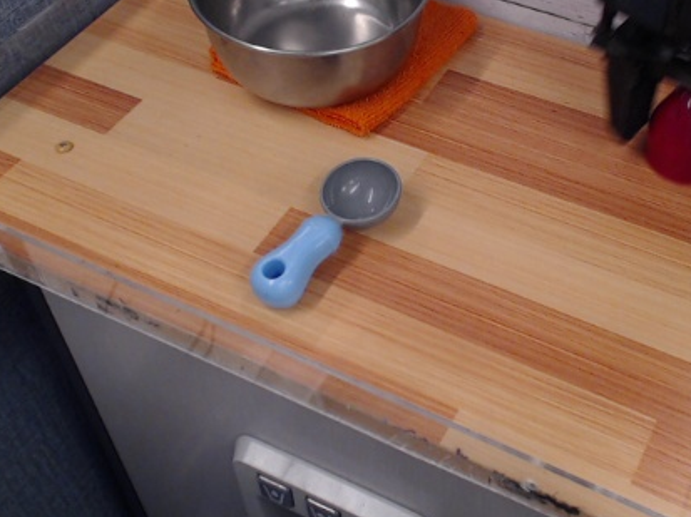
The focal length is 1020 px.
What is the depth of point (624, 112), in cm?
46.8
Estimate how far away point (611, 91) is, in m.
0.47
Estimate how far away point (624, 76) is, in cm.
45.5
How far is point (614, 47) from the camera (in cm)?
45.0
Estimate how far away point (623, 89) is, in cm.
46.0
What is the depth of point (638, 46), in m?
0.45
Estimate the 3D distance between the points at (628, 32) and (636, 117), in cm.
4.7
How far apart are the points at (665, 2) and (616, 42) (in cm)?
2.7
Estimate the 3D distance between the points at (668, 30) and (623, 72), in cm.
3.3
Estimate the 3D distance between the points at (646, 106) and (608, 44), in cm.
4.0
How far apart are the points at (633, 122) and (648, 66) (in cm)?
3.4
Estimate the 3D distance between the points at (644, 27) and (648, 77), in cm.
2.9
